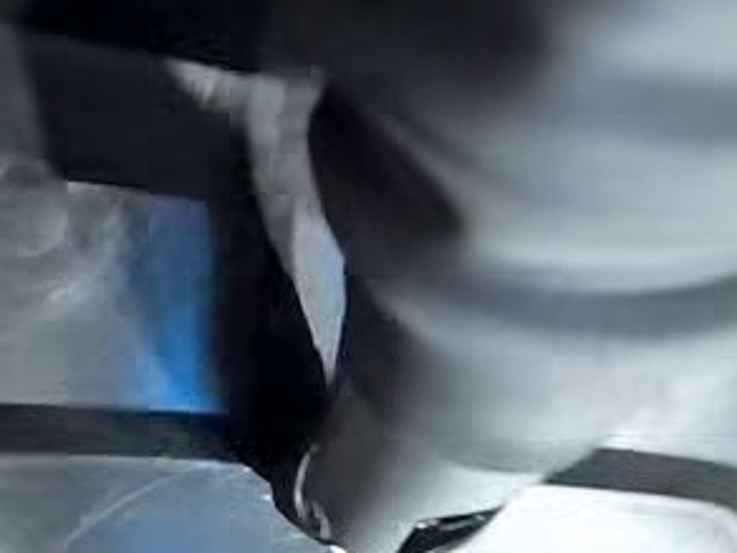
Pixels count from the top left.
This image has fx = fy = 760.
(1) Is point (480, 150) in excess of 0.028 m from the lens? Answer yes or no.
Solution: yes
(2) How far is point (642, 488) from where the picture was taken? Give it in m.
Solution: 0.120 m
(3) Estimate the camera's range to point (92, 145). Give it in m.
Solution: 0.094 m
